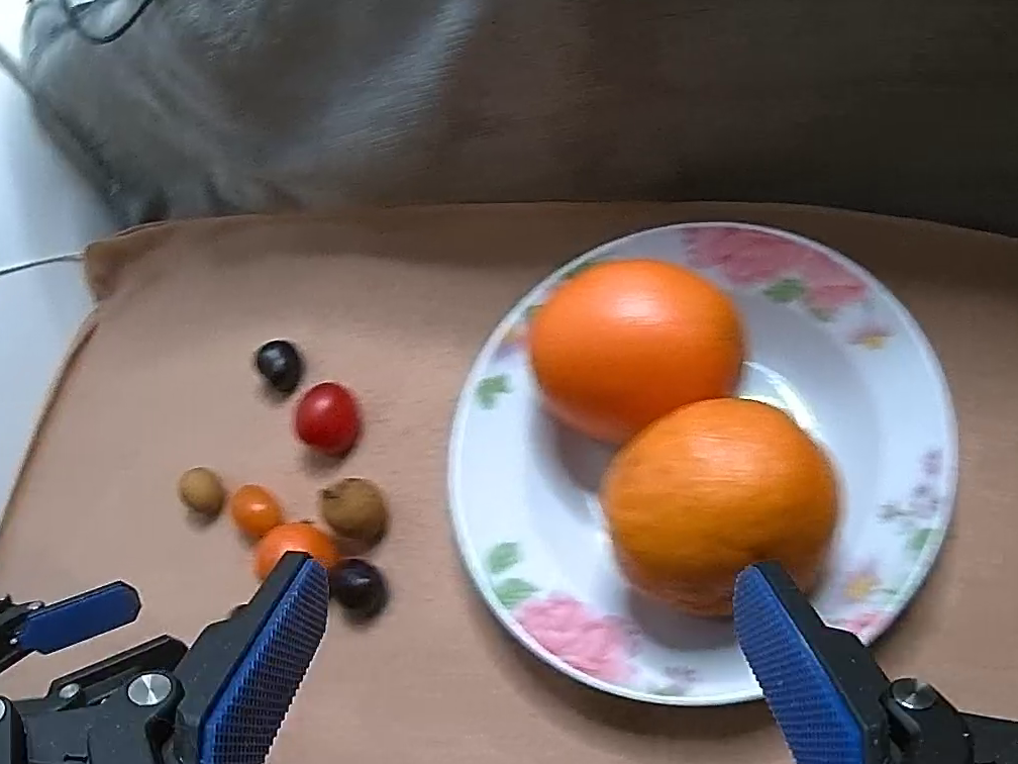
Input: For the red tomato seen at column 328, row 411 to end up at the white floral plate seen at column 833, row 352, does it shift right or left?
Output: right
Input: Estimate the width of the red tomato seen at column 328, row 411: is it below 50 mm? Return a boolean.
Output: True
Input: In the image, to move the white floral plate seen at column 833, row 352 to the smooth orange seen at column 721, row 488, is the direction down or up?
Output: down
